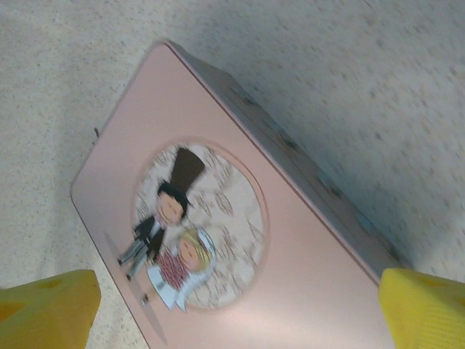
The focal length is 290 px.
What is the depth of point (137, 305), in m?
0.23
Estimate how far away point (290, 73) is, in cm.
24.1
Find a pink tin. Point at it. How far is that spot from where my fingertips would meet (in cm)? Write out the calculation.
Where the fingertips would meet: at (237, 283), depth ≈ 9.3 cm
Pink tin: at (229, 245), depth ≈ 17.7 cm
Forward = object depth - fingertip depth = 17.7 - 9.3 = 8.4 cm
Right of the fingertips ≈ -0.4 cm
Down from the fingertips ≈ 0.8 cm
Total distance = sqrt(forward^2 + right^2 + down^2) = sqrt(8.4^2 + (-0.4)^2 + 0.8^2) = 8.4 cm
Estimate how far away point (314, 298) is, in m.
0.15
